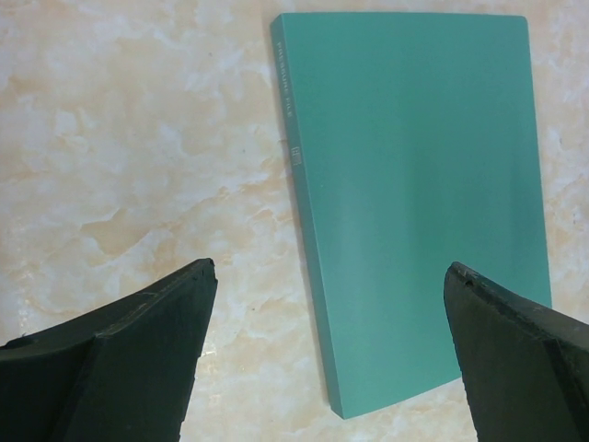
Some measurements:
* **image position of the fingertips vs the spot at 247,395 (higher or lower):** higher
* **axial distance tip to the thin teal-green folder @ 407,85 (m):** 0.214
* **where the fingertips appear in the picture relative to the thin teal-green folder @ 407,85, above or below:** below
